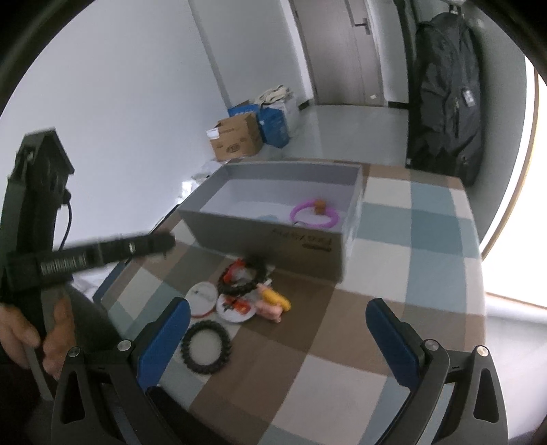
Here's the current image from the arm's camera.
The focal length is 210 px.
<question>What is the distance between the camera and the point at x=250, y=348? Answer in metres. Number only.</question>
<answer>0.149</answer>
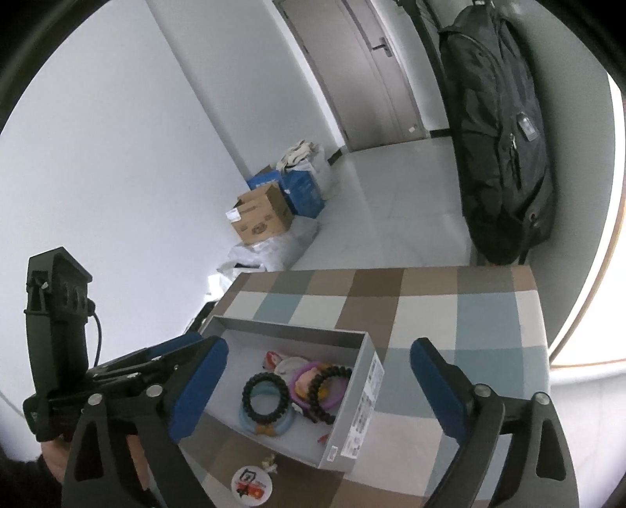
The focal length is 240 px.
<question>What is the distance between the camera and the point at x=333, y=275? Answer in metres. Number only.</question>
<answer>0.322</answer>
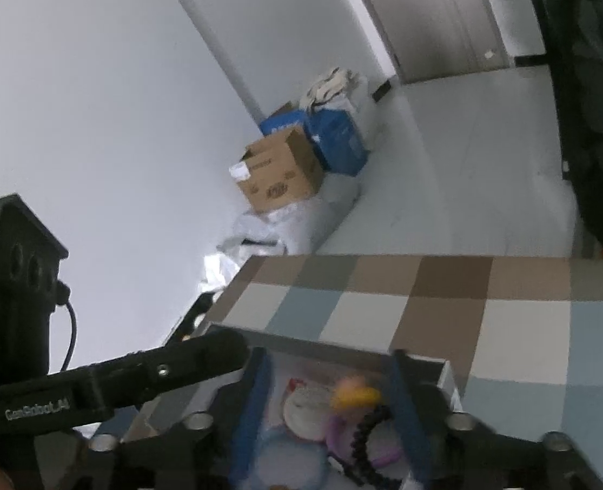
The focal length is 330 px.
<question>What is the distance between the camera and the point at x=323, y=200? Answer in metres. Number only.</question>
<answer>1.146</answer>
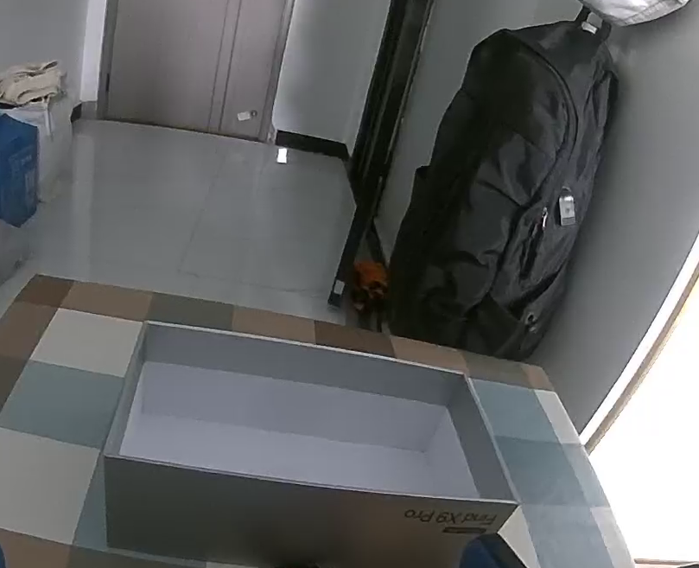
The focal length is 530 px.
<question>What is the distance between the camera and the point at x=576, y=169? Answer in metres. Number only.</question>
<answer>0.536</answer>
